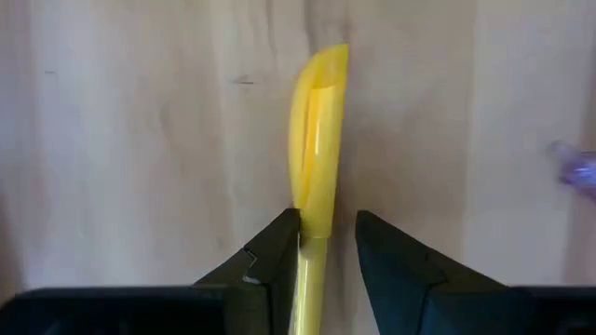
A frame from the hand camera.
Q1. In the wrist cam view, is the thin yellow plastic pen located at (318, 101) up or down from where the gripper points, and by how much? Use a full sentence.
A1. From the hand camera's perspective, the thin yellow plastic pen is offset from the gripper centerline by 0.044m up.

Q2. What left-right shift would put the TCP in line with the thin yellow plastic pen? Use a full sentence.
A2. The left/right gap between the gripper fingers and the thin yellow plastic pen measures 0.005m to the left.

